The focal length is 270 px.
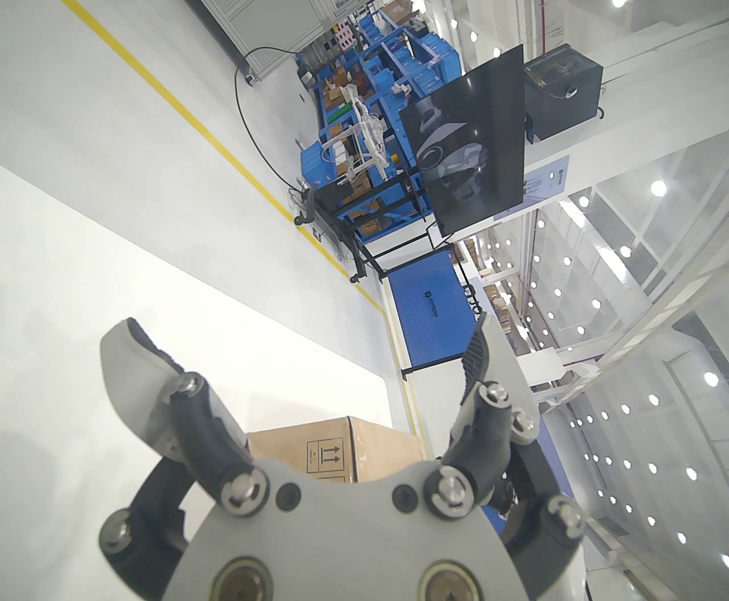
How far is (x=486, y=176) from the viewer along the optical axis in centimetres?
224.3

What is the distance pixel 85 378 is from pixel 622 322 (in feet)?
21.292

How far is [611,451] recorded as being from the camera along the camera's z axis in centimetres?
502.7

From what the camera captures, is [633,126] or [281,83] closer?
[633,126]

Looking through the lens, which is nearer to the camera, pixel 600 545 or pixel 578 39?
pixel 578 39

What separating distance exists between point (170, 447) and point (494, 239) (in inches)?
255.42

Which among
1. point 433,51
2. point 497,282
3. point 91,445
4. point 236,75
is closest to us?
point 91,445

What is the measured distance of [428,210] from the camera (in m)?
2.699

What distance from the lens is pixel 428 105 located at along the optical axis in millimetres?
1742

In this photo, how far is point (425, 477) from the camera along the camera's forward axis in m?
0.061

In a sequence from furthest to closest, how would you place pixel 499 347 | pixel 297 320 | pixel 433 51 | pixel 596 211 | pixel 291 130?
1. pixel 596 211
2. pixel 433 51
3. pixel 291 130
4. pixel 297 320
5. pixel 499 347

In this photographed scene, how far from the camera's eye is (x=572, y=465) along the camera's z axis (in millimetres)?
5233

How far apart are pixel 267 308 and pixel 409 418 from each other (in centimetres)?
223.3

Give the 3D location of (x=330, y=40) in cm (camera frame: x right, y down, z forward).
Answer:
(-30.5, -441.8, 431.0)

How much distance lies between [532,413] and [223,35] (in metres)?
3.554

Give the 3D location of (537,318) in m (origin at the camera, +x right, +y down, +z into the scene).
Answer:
(4.091, 0.281, 5.762)

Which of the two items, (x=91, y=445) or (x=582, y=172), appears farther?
(x=582, y=172)

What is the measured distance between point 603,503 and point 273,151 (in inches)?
318.25

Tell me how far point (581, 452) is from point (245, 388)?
749.1 cm

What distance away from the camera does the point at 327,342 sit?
78.65 inches

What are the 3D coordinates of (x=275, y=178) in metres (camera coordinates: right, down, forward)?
(-0.603, -1.049, 2.230)

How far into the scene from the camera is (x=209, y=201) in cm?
144.2

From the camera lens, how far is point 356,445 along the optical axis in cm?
29.4
